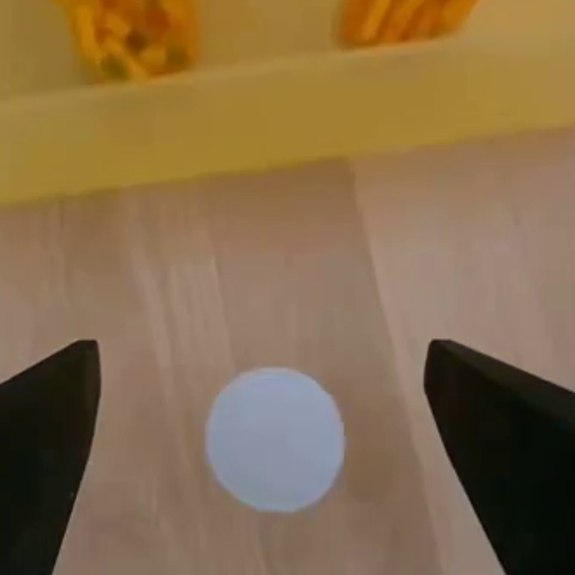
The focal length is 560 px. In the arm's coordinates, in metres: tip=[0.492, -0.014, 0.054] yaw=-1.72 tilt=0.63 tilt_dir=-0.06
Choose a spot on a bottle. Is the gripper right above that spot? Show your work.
Bottle: pixel (141, 39)
Spot straight below the gripper: (261, 360)
Offset right in the image ≈ -0.034 m
Offset up in the image ≈ 0.102 m
Image right, in the arm's axes = (cos(yaw), sin(yaw)) = (cos(-1.72), sin(-1.72)) = (-0.149, -0.989)
Image up, in the arm's axes = (-sin(yaw), cos(yaw)) = (0.989, -0.149)
Move = offset right × image right + offset up × image up = -0.034 × (-0.149, -0.989) + 0.102 × (0.989, -0.149) = (0.106, 0.018) m
New position = tip + move = (0.492, -0.014) + (0.106, 0.018) = (0.598, 0.004) m
Length of the move = √(0.106² + 0.018²) = 0.108 m
Lined up (within 0.02 m)? 0.108 ≥ 0.02, so no
